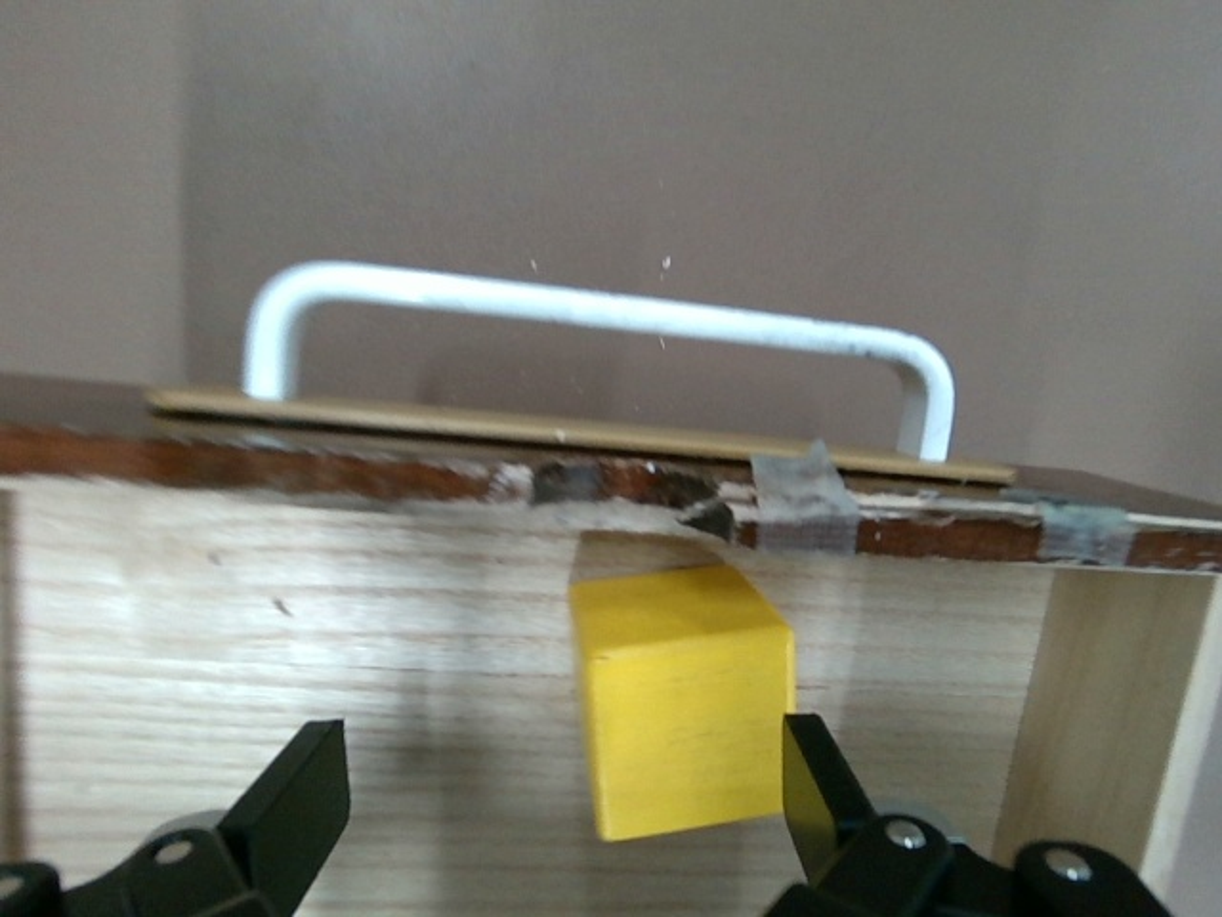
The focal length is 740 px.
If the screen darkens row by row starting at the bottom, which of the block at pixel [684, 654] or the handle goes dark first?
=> the block
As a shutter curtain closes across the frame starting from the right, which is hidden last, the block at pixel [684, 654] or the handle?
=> the handle
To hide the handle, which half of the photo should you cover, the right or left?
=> left
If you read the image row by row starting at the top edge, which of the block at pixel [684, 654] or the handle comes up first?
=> the handle
